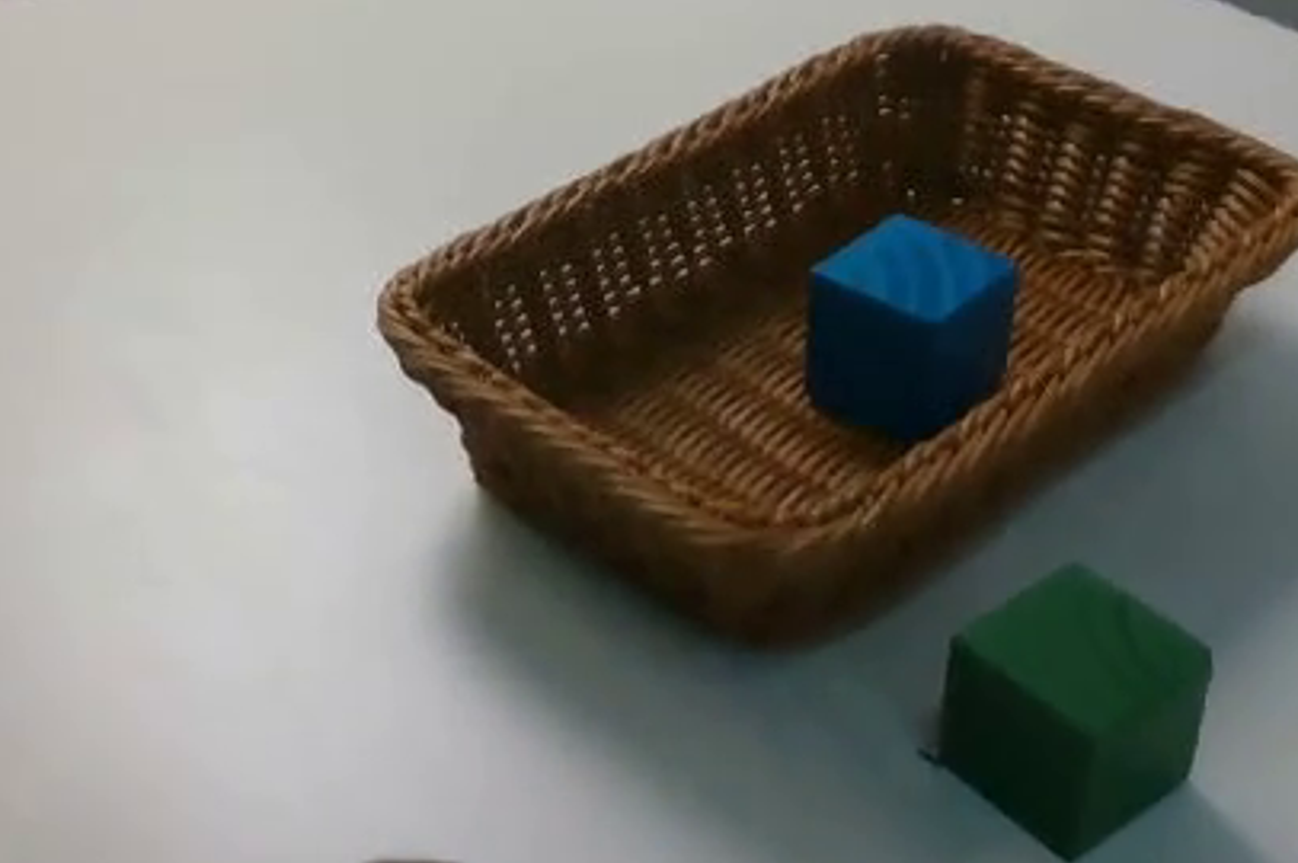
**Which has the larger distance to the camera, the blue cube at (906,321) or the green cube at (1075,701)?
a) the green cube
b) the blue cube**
b

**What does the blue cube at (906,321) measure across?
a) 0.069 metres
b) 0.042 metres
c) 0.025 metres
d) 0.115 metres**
a

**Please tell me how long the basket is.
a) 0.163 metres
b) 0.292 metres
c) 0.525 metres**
b

